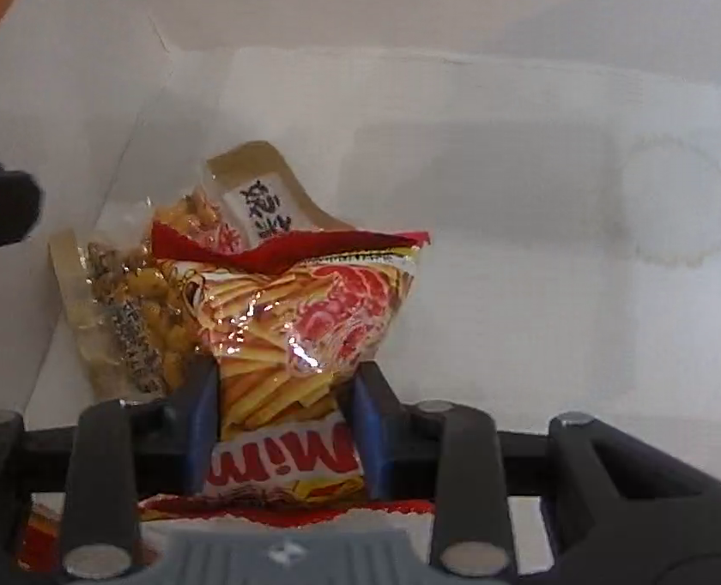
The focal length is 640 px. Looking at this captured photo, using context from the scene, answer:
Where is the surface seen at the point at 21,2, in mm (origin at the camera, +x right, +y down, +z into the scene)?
(-121, -104, 192)

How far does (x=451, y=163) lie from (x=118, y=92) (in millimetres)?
149

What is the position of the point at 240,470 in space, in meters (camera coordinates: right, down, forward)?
(-0.024, 0.037, 0.126)

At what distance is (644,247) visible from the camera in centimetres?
22.0

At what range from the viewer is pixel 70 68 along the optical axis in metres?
0.23

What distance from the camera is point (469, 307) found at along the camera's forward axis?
0.23 metres

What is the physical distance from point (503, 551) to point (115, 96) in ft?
0.85

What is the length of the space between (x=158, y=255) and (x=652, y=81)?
20.8 centimetres

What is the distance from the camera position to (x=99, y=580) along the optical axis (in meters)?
0.05

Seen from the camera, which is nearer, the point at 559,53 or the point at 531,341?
the point at 531,341

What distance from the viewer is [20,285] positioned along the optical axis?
22.2cm

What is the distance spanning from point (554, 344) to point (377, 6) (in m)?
0.15

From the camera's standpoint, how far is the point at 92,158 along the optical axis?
0.834ft

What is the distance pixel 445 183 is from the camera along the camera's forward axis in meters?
0.24

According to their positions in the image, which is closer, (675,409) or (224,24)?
(675,409)

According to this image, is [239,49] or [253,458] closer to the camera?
[253,458]

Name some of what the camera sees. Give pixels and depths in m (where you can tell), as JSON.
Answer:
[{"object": "brown peanut packet", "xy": [127, 307]}, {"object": "red snack bag", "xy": [299, 307], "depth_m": 0.137}]

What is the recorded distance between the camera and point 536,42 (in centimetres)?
24.0
